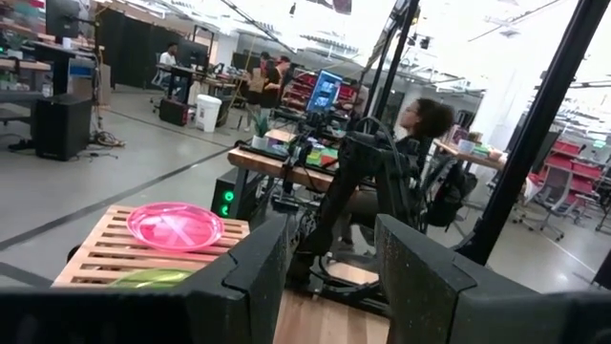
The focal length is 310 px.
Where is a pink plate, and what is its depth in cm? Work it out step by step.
Pixel: (179, 227)
Endpoints: (128, 227), (223, 227)
Apparent size = 223 - 128 = 95 px
Actual size: about 15.3 cm
Depth = focal length * actual size / apparent size = 310 * 15.3 / 95 = 49.9 cm
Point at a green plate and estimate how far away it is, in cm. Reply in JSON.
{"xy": [154, 277], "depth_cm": 41.2}
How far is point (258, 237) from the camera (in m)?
0.083
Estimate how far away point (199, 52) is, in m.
5.426
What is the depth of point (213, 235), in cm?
53.8
